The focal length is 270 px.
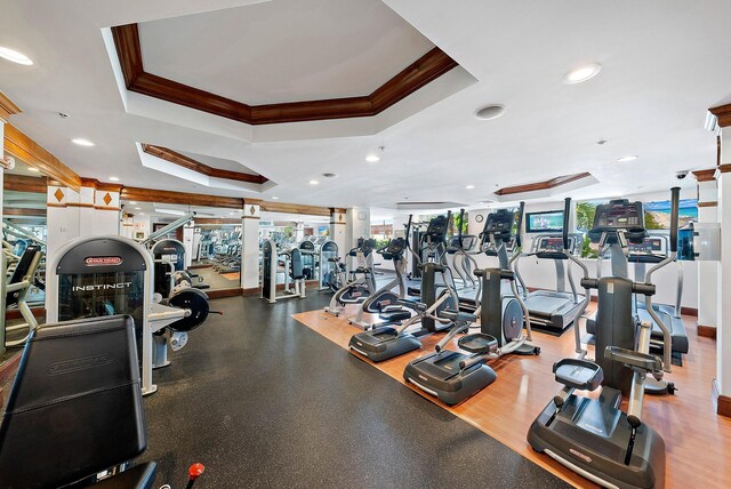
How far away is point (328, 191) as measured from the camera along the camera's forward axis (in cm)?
623

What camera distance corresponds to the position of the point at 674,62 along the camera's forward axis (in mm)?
1775

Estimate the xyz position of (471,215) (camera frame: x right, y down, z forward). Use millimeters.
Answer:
(3657, -1008, 9516)

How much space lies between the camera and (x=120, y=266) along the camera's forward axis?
8.18 feet

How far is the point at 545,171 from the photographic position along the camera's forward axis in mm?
4605

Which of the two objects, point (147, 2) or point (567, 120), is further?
point (567, 120)

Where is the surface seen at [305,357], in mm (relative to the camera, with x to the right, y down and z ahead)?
(-777, 1458, 3562)

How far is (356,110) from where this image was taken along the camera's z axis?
281 centimetres

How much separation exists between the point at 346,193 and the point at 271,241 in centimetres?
215

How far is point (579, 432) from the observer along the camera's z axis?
1820mm

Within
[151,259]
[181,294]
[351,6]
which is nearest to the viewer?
[351,6]

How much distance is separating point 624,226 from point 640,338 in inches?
44.2

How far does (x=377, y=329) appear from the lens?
3980 mm

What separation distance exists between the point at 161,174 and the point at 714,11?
6056mm

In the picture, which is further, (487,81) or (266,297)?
(266,297)

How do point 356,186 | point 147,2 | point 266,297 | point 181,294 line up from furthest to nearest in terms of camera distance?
point 266,297 > point 356,186 > point 181,294 > point 147,2

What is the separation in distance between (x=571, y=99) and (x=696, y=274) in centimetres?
591

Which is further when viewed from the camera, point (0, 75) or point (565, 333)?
point (565, 333)

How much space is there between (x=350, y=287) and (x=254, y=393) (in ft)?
10.6

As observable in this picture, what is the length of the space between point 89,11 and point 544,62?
8.33 feet

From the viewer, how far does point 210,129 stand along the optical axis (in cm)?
274

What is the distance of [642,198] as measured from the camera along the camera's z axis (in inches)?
248

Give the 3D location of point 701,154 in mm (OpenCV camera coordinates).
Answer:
(4354, -1160, 3559)
